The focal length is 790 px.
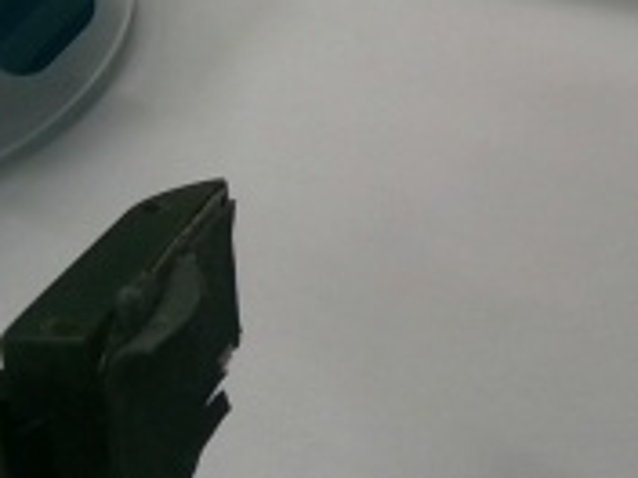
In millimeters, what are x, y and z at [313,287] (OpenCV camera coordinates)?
(-1, 13, 216)

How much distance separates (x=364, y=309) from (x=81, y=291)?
0.135 meters

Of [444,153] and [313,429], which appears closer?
[313,429]

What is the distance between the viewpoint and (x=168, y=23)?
29.8cm

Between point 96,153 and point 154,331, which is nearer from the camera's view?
point 154,331

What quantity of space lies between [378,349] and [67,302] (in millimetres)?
132

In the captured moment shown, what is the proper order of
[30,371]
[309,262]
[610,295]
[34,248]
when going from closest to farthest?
[30,371], [610,295], [309,262], [34,248]

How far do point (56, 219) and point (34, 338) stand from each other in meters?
0.203

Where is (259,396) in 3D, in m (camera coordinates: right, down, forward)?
(-0.014, 0.039, 0.204)

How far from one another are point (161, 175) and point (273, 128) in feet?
0.125

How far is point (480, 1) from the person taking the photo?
249 millimetres

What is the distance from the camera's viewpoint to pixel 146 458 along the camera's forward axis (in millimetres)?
76

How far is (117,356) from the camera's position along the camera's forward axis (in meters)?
0.071

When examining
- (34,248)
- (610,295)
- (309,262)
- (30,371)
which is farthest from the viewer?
(34,248)

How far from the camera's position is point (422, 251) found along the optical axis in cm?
20.9

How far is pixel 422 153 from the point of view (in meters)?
0.226

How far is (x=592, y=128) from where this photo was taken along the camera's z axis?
209 millimetres

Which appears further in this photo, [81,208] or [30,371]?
[81,208]

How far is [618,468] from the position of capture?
16.4cm

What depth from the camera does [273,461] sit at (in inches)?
7.64

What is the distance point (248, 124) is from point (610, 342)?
13.4 cm

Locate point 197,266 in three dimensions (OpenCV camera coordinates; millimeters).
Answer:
(-13, 3, 88)

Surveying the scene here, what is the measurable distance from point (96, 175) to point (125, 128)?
0.064 feet
